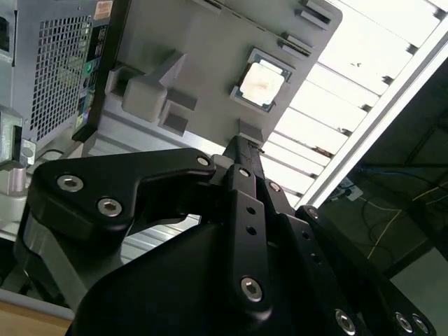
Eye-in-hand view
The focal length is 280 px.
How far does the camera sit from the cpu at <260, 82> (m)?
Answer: Depth: 0.326 m.
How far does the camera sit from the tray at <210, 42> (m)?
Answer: Depth: 0.319 m.
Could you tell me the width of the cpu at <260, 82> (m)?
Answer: Approximately 0.046 m.
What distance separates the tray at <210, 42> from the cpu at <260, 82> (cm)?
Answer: Around 7.5 cm, point to point.
